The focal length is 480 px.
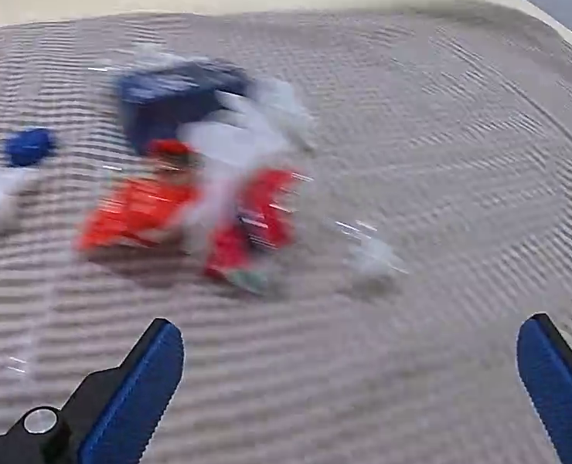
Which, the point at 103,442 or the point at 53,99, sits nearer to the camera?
the point at 103,442

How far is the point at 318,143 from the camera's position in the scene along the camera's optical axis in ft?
1.529

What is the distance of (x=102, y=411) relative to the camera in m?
0.078

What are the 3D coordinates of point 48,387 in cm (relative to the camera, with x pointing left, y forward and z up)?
(14.2, 24.8, -9.3)

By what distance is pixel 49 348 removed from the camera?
0.875ft

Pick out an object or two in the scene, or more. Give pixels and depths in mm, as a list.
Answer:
- blue cap [28,147]: 376 mm
- trash [209,180]: 315 mm
- blue box [181,99]: 407 mm
- checked blanket [432,450]: 253 mm

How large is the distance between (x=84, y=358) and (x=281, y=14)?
2.012 feet

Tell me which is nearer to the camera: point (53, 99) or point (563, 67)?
point (53, 99)

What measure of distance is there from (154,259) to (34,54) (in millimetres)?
400

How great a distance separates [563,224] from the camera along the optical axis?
41.9 centimetres

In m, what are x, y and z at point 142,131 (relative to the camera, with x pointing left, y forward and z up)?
(0.130, 0.408, 0.087)

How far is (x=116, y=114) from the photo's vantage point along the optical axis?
0.457 metres

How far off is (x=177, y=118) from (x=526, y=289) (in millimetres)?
334

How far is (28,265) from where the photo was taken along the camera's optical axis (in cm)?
30.8

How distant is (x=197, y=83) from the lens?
42.0 centimetres

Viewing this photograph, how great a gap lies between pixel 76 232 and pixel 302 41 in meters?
0.444

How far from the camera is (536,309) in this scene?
0.337 meters

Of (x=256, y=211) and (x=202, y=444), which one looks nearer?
(x=202, y=444)
